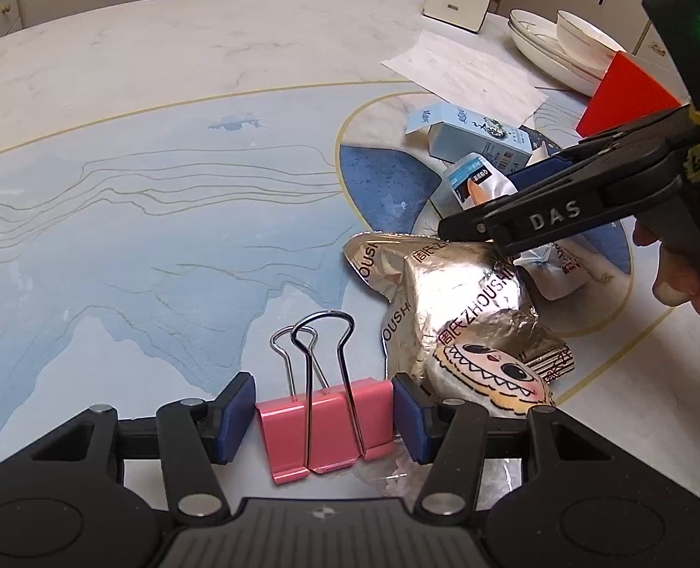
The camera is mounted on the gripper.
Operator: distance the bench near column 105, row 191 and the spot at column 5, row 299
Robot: 9.0 cm
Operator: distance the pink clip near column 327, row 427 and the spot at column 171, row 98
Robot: 27.3 cm
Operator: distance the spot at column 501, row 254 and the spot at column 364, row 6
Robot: 48.6 cm
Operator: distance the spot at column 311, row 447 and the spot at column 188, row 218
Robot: 14.2 cm
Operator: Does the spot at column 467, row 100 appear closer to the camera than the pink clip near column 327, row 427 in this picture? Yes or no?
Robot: no
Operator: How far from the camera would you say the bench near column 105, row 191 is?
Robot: 21.5 cm
